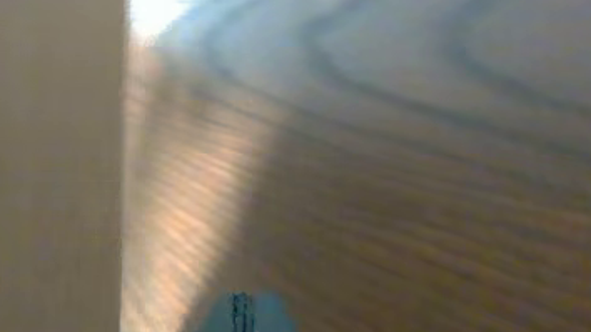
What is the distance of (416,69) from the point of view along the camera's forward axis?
8.80 inches

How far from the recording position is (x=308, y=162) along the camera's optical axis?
253mm

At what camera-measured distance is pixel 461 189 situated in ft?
0.62

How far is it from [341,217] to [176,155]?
0.17 m

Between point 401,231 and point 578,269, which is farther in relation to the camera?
point 401,231

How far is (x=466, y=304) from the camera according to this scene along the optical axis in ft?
0.57

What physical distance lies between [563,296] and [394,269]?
0.187ft

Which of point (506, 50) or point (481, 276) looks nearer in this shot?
point (481, 276)

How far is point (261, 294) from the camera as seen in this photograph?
0.25 metres

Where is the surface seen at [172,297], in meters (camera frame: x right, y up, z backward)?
(-0.068, -0.072, -0.298)

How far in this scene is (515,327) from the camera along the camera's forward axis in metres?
0.16

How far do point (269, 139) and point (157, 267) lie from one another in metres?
0.11

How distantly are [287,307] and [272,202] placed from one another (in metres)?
0.05

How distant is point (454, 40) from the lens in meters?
0.21

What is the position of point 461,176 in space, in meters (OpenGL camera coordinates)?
(0.056, -0.003, -0.191)

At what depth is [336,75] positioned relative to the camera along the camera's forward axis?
0.855ft

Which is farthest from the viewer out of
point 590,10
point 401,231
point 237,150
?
point 237,150

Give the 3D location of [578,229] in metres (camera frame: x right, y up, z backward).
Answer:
(0.078, -0.017, -0.158)

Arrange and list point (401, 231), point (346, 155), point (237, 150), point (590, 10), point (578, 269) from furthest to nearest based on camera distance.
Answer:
point (237, 150)
point (346, 155)
point (401, 231)
point (590, 10)
point (578, 269)

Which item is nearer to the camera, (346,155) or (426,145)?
(426,145)

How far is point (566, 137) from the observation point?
0.17 metres

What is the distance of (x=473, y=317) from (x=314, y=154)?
0.11 metres
